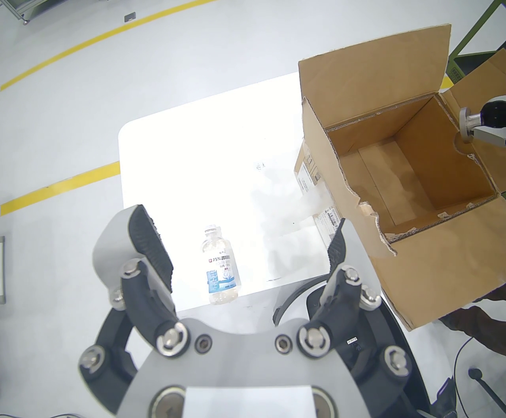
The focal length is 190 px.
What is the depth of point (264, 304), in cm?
43.7
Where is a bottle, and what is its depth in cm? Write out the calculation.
Pixel: (220, 268)
Edge pixels: (212, 224), (227, 302)
Size in the image = √((227 − 212)² + (302 − 224)²) = 79 px
True size ≈ 17.9 cm
Depth = focal length × true size / size in the image = 190 × 17.9 / 79 = 43.1 cm
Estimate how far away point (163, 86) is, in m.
0.594
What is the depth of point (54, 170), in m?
0.569
